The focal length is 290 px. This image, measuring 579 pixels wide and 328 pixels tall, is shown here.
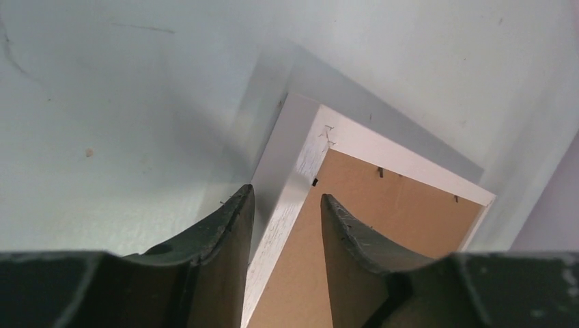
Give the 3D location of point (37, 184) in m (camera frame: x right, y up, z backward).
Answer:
(-0.087, -0.007, -0.100)

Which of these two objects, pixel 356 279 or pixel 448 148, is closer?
pixel 356 279

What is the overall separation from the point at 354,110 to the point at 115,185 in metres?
0.132

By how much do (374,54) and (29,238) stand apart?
0.182 metres

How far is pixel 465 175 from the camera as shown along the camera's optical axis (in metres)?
0.330

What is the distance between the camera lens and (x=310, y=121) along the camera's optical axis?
0.137 metres

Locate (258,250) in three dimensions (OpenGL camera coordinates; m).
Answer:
(-0.017, -0.044, -0.153)

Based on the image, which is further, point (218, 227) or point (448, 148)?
point (448, 148)

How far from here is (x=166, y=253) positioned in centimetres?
7.4

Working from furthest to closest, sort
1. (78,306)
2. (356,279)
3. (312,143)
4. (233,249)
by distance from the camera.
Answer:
(312,143) > (233,249) > (356,279) > (78,306)

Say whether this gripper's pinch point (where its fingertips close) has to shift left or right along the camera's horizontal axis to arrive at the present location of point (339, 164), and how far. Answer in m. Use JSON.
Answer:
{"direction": "right", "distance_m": 0.028}

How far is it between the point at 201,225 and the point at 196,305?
0.042 m

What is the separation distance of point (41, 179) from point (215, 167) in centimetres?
6.3

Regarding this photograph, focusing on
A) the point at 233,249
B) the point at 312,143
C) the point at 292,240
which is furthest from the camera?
the point at 292,240

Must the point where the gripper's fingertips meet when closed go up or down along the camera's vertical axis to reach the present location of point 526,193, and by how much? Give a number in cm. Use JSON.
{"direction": "down", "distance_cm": 3.5}

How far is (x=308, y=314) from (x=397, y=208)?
103 millimetres

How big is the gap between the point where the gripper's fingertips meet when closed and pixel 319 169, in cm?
2.3

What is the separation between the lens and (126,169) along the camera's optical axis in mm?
115

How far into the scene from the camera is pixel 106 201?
0.116 m

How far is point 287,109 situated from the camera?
0.144m

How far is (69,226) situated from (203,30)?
91mm

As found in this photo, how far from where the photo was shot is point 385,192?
20.4cm

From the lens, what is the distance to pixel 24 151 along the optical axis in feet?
0.310

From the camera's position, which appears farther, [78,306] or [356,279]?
[356,279]

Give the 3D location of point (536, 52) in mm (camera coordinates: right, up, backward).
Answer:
(264, 121, -312)

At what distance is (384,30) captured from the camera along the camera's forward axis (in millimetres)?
167

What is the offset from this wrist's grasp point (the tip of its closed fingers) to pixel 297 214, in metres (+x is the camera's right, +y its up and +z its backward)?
(0.005, -0.009, -0.009)
